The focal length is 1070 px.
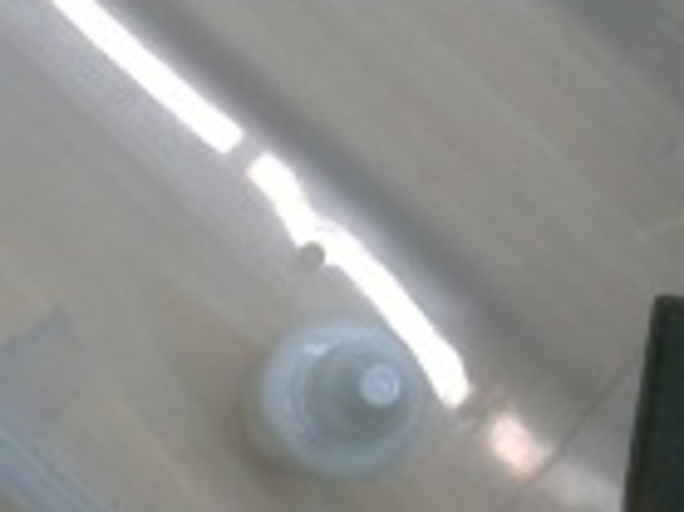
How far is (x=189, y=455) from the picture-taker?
242 millimetres

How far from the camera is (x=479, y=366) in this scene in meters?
0.258

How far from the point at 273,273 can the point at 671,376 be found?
158 millimetres

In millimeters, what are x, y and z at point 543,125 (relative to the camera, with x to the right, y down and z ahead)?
(47, -31, 271)

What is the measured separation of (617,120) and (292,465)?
0.116 metres

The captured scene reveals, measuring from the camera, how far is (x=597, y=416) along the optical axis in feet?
0.856

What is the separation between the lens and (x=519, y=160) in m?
0.269

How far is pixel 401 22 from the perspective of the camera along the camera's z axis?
0.885 ft

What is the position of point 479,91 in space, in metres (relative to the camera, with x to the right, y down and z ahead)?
(0.032, -0.040, 0.270)

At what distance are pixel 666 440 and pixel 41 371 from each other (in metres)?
0.168

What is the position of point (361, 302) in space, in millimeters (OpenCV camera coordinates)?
(4, 11, 256)

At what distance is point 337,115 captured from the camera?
0.861ft

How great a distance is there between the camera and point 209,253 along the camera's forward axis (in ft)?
0.824

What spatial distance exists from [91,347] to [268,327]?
41 millimetres

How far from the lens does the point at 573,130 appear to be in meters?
0.272

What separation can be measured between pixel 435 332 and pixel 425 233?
2.4 centimetres

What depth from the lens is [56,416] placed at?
23.8cm
